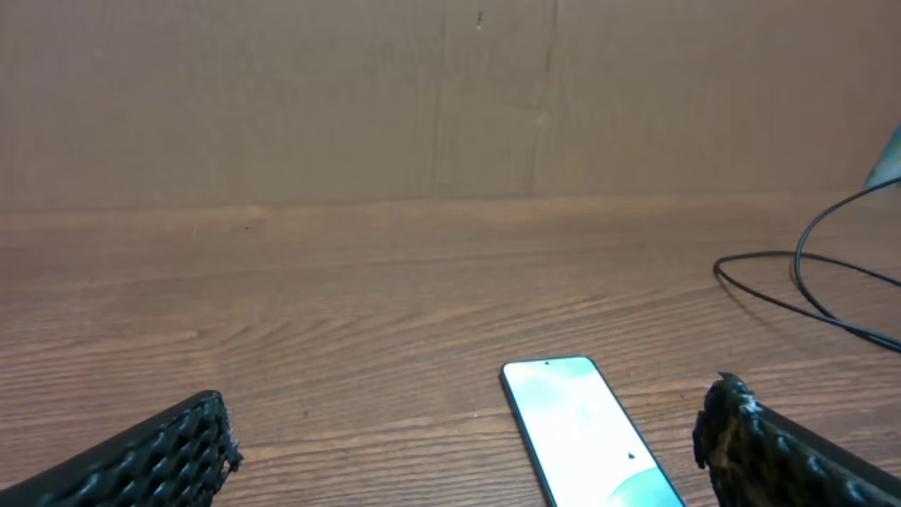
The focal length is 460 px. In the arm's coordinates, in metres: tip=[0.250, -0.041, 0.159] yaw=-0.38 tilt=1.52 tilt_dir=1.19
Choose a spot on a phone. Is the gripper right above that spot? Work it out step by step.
Phone: at (599, 469)
Going straight down, the gripper lands: below the picture
Error right in the picture ~ 0.104 m
Error up in the picture ~ 0.112 m
Picture right, in the arm's axes = (cos(yaw), sin(yaw)) = (cos(-0.38), sin(-0.38)) = (0.929, -0.371)
Picture up, in the arm's axes = (-sin(yaw), cos(yaw)) = (0.371, 0.929)
Move = error right * picture right + error up * picture up = 0.104 * (0.929, -0.371) + 0.112 * (0.371, 0.929) = (0.138, 0.065) m
New position = tip + move = (0.250, -0.041) + (0.138, 0.065) = (0.388, 0.024) m
Distance to move = sqrt(0.138**2 + 0.065**2) = 0.153 m
Lined up (within 0.02 m)? 0.153 >= 0.02, so no
